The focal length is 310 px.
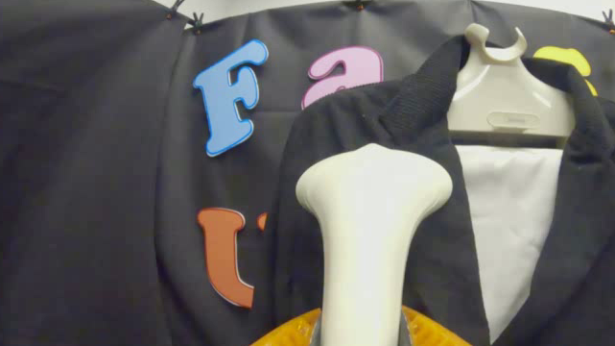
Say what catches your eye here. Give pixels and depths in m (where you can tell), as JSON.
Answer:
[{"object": "pale hanger", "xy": [505, 92]}, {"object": "steamer", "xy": [362, 288], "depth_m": 0.113}, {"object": "jacket", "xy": [605, 240], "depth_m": 0.149}]

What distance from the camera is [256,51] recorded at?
34.89 inches

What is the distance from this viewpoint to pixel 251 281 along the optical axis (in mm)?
733

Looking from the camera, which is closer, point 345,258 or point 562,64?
point 345,258

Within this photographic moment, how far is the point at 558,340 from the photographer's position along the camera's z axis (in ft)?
0.488

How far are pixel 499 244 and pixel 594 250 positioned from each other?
79 millimetres

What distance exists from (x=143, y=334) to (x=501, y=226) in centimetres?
96.6

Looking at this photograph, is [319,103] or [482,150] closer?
[482,150]

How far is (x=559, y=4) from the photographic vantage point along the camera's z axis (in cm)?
61.0

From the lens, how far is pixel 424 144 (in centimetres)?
22.3

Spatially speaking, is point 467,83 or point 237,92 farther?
point 237,92

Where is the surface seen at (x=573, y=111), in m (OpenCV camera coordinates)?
(0.228, -0.070, 0.199)

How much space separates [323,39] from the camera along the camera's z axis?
83.9cm

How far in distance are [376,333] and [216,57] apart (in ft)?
3.477

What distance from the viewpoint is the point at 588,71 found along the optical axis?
54.2cm

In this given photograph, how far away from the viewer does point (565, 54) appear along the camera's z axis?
1.877ft

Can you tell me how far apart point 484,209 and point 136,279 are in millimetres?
898

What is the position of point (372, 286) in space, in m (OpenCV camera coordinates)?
(0.024, 0.051, 0.113)
